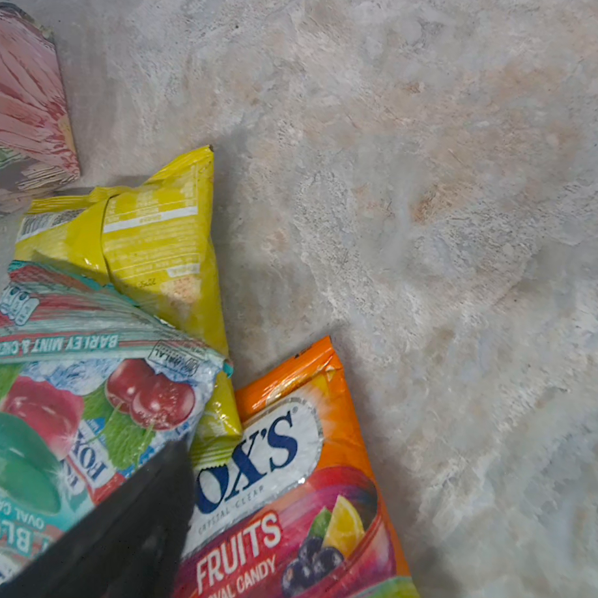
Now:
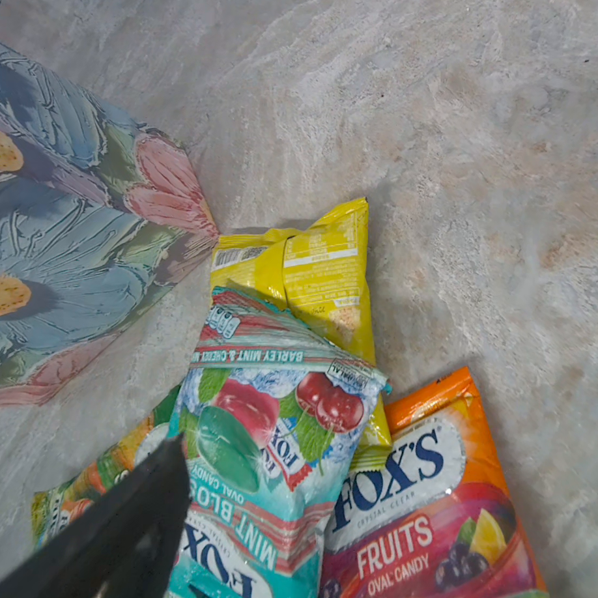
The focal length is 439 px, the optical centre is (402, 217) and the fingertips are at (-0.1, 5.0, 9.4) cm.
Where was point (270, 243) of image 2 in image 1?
[90, 204]
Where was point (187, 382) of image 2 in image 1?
out of view
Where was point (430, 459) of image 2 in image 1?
[283, 446]
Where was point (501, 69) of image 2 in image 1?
out of view
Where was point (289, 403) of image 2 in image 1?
[96, 400]
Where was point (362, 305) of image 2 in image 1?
[204, 274]
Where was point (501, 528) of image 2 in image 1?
[360, 515]
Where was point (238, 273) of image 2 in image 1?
[46, 243]
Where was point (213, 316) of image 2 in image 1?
[5, 298]
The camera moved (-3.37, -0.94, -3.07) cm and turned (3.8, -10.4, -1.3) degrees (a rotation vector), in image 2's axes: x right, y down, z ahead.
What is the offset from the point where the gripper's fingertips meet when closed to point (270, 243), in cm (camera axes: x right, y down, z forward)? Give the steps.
Match in image 1: (90, 204)
Lens distortion: small
Corrected for the turn = (90, 204) rotated by (-3.8, 10.4, 1.3) degrees = (197, 228)
Disparity in x = 197 - 270 = -73 px
Pixels from centre = 197 - 402 = -205 px
Depth = (focal length * move right - pixels from centre * move ahead) / disparity = (439 * (-3.37) - (-205) * (-3.07)) / (-73) = (-1479.43 - 629.35) / (-73) = -2108.78 / (-73) = 28.9 cm
Right of the camera = (x - centre x) * depth / focal length = (270 - 402) * 28.9 / 439 = -8.7 cm
Down from the camera = (y - centre y) * depth / focal length = (243 - 217) * 28.9 / 439 = 1.7 cm
Offset = (right, down, depth) - fingertips = (-8.7, 1.7, 28.9) - (-0.1, 5.0, 9.4) = (-8.6, -3.3, 19.5) cm
Between the fingers? no
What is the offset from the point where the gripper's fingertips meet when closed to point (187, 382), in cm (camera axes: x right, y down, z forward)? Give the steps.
Match in image 1: out of view, so can't triangulate
Estimated depth ~ 25.9 cm
Right of the camera ~ -12.6 cm
Down from the camera ~ 9.1 cm
Offset = (right, down, depth) - fingertips = (-12.6, 9.1, 25.9) - (-0.1, 5.0, 9.4) = (-12.5, 4.1, 16.5) cm
Between the fingers? no
